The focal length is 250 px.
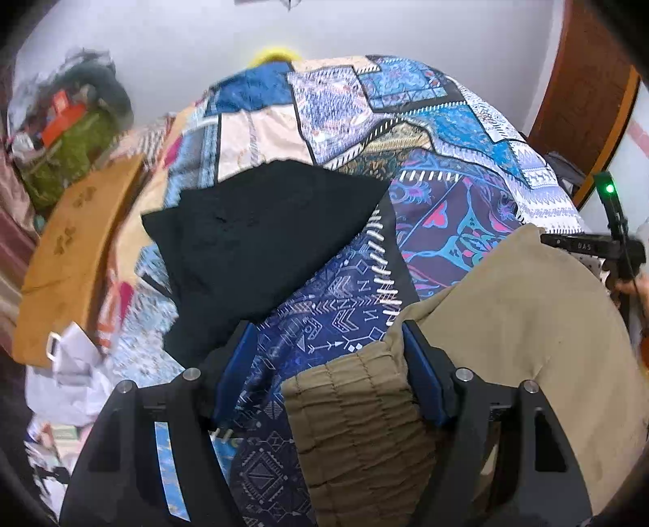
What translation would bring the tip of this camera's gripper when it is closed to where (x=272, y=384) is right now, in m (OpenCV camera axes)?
(-0.035, 0.046, 0.017)

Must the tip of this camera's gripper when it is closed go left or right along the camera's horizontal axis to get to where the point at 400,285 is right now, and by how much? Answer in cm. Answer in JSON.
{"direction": "right", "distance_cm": 5.0}

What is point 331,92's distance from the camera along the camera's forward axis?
18.61 inches

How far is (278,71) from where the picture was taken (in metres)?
0.476

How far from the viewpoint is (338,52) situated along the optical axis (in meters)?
1.000

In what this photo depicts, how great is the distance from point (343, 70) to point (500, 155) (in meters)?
0.416

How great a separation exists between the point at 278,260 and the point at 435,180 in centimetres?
17.0

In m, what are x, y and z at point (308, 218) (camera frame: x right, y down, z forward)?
(-0.018, -0.045, 0.263)

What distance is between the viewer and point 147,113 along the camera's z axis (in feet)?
3.213

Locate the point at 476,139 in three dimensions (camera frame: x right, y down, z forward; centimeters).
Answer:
(25.2, -20.4, 32.5)

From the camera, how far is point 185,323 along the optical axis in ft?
0.602

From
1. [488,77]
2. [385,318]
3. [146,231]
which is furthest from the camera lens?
[488,77]

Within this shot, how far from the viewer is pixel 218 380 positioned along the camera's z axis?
2.73 inches

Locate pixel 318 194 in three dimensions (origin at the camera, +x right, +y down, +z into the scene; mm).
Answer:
(-9, -80, 294)

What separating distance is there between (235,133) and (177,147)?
4.82 inches

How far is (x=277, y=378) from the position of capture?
147 millimetres

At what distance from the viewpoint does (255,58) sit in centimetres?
94.2

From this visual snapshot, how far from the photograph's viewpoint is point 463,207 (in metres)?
0.216

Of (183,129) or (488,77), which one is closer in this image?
(183,129)

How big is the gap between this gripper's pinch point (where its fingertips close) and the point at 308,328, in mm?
32

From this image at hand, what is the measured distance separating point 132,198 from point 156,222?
25.0 cm

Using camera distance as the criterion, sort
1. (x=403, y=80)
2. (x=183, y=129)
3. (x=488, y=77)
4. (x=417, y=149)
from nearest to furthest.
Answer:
1. (x=417, y=149)
2. (x=183, y=129)
3. (x=403, y=80)
4. (x=488, y=77)

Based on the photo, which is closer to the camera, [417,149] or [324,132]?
[417,149]

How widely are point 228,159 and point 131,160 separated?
33.6cm

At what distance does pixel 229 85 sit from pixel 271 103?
0.154 metres

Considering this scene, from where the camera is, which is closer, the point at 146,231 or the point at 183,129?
the point at 146,231

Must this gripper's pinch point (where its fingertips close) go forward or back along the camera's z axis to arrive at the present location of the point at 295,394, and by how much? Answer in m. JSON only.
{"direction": "back", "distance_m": 0.048}
